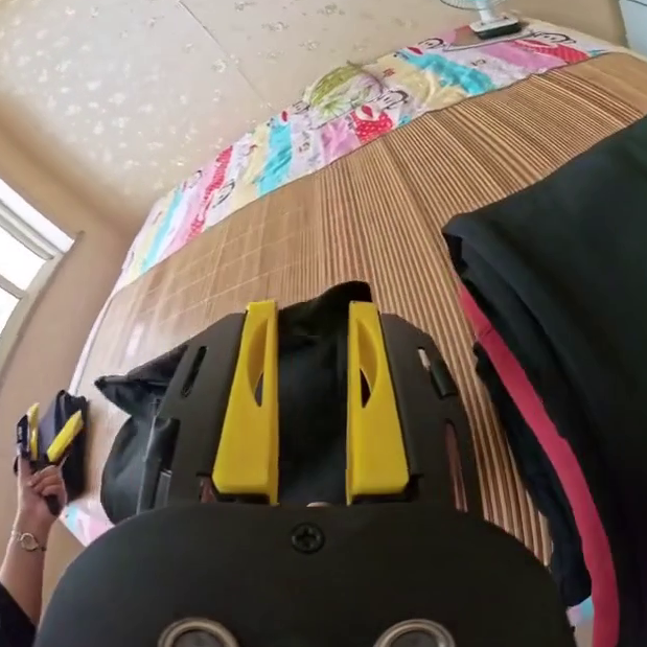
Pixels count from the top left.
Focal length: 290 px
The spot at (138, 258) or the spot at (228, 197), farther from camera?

The spot at (138, 258)

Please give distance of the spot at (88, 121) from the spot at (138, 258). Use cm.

112.5 cm

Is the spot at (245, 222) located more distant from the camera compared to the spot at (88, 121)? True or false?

False

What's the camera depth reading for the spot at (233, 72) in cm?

120.5 cm

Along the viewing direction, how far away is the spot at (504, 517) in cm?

23.7 cm

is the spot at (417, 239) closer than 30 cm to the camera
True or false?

False

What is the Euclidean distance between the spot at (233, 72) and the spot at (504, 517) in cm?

196.5 cm

